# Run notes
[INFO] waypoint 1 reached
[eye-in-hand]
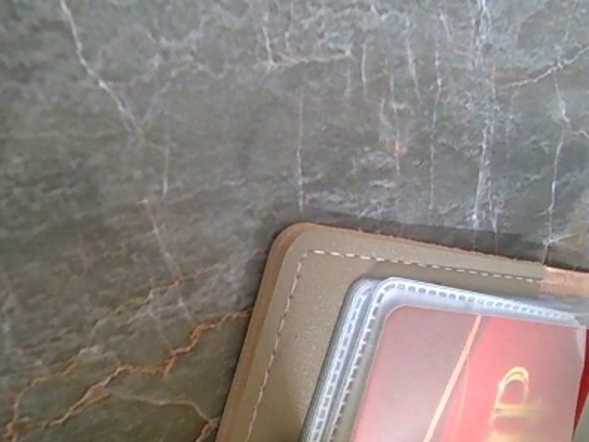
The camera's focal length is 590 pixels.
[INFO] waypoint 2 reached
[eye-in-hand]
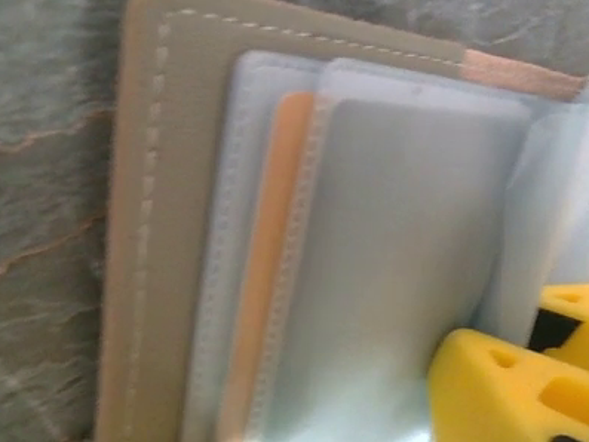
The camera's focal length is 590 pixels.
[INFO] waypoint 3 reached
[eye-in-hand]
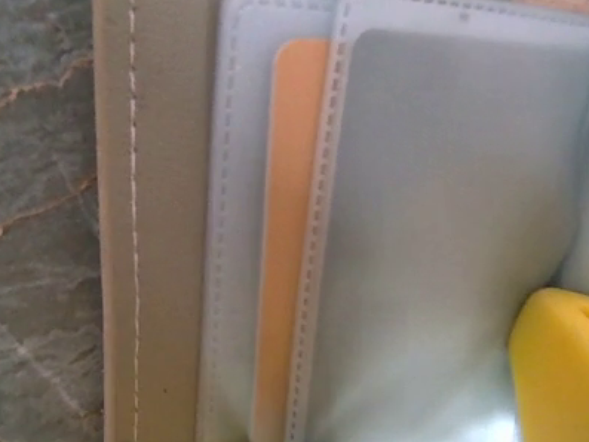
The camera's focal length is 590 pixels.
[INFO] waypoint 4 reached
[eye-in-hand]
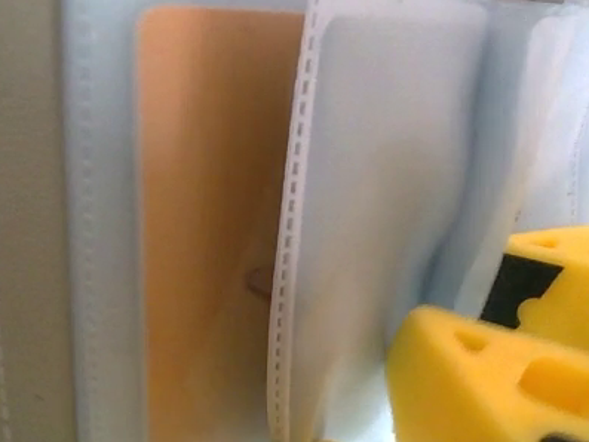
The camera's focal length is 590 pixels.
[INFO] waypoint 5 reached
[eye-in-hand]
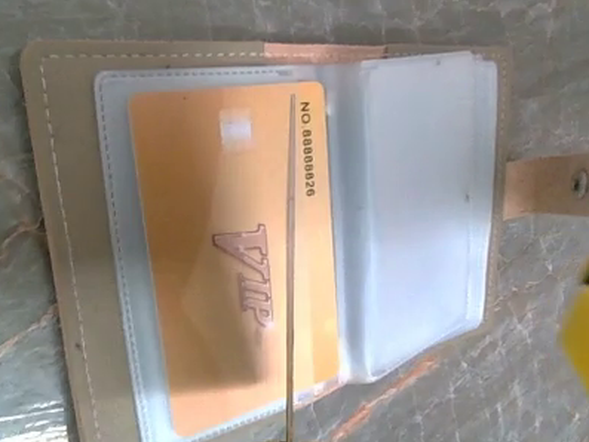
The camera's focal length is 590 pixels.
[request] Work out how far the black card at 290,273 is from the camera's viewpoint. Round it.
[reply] ~16 centimetres
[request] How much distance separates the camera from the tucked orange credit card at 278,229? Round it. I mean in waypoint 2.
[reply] ~9 centimetres
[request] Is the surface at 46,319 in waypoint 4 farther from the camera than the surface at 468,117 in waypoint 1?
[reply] no
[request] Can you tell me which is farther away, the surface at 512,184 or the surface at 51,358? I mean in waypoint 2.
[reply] the surface at 512,184
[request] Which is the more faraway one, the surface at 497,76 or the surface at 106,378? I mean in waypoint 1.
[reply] the surface at 497,76
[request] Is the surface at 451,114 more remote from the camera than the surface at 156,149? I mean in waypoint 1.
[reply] yes
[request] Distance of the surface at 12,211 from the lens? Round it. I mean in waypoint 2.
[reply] ~7 centimetres
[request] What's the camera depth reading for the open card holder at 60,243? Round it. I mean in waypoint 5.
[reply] ~13 centimetres
